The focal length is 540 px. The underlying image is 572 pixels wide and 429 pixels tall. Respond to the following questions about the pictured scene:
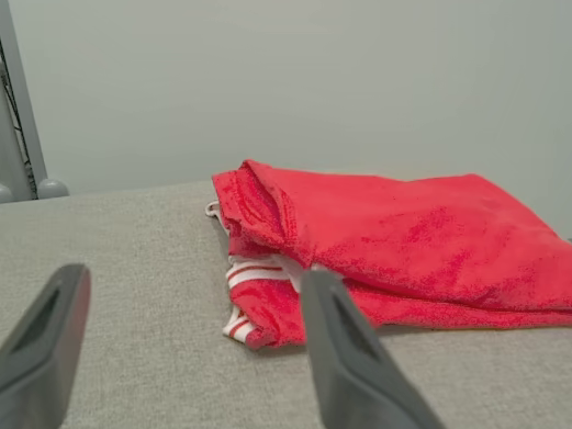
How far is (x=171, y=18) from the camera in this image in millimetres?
614

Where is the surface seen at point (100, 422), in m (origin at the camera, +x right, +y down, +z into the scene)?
(-0.080, 0.091, 0.218)

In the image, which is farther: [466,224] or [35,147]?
[35,147]

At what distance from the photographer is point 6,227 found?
0.359 metres

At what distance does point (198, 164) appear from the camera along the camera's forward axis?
711mm

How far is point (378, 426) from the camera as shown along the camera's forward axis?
76 millimetres

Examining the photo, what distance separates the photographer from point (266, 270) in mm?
297

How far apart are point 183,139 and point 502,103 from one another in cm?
42.0

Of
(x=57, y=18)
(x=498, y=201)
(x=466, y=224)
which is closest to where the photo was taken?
(x=466, y=224)

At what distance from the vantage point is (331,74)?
2.267 ft

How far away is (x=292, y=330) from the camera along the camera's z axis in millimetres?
261

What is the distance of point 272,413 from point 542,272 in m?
0.172

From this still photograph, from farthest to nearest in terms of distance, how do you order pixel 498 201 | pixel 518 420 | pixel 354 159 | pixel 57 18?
pixel 354 159 > pixel 57 18 > pixel 498 201 > pixel 518 420

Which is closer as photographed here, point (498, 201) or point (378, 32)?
point (498, 201)

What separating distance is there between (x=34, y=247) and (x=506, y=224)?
0.296 metres

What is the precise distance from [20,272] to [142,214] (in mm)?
103

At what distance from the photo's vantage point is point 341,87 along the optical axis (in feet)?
2.306

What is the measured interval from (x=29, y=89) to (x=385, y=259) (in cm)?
51.3

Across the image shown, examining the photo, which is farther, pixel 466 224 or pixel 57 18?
pixel 57 18

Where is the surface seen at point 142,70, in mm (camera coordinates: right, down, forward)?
(-173, -174, 635)

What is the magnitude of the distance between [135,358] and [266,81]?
1.606 ft

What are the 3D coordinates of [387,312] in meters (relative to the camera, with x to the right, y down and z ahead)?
(0.050, 0.049, 0.276)

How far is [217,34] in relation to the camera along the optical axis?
2.087 ft
